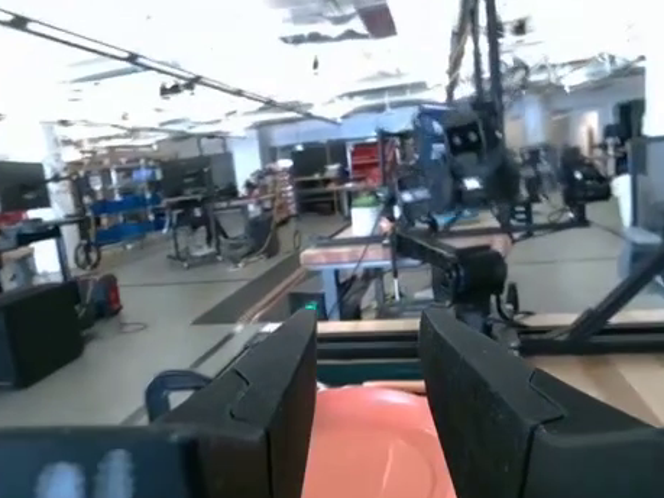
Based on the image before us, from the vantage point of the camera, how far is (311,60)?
5.150 m

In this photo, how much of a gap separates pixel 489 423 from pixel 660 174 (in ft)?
10.131

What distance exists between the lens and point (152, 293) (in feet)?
17.256

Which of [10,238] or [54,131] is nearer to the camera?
[10,238]

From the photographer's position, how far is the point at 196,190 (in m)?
5.546

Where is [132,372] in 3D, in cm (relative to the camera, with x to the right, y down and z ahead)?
(-134.9, 83.5, 314.6)

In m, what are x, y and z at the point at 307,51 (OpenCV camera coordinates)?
(-0.273, -2.170, 5.139)

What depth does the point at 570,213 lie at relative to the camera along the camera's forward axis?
1.808 metres

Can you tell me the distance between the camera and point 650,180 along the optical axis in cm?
259.7

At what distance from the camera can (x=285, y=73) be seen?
205.50 inches

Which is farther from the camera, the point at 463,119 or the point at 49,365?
the point at 49,365

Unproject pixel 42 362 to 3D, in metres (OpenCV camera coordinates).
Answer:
(-2.024, 0.794, 3.244)

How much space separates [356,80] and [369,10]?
0.822 m

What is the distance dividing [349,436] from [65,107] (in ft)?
19.128

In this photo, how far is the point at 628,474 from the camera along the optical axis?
43 mm

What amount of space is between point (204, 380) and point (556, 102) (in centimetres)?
477.5

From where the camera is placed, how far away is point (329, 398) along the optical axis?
0.561 meters

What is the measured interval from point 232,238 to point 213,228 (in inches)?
10.10

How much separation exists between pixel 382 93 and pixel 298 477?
17.679ft

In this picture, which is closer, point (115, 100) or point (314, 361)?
point (314, 361)

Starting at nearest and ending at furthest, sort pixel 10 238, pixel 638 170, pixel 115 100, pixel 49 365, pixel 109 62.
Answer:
pixel 638 170
pixel 49 365
pixel 10 238
pixel 109 62
pixel 115 100

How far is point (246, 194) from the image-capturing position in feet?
18.286

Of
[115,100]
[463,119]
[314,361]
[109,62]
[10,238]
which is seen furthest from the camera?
[115,100]
